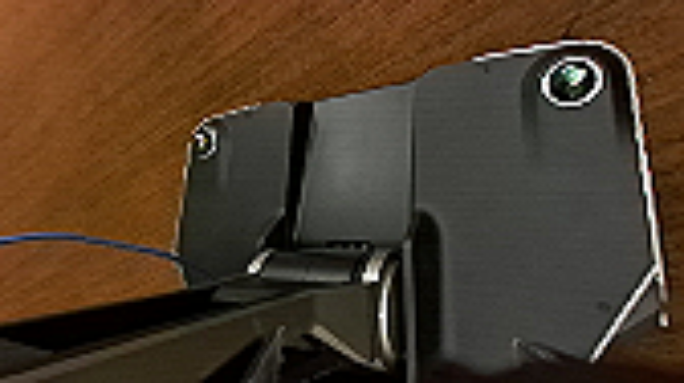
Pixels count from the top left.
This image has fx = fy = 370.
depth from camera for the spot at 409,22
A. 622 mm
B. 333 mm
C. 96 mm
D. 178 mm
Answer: A
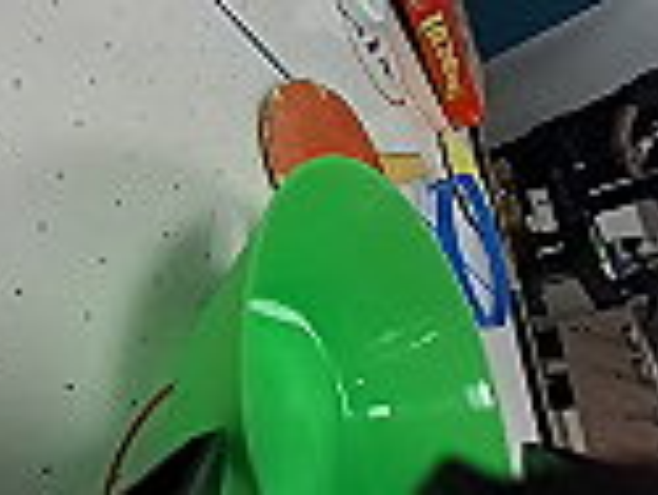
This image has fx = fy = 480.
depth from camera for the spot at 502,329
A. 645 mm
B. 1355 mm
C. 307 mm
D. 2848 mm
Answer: A
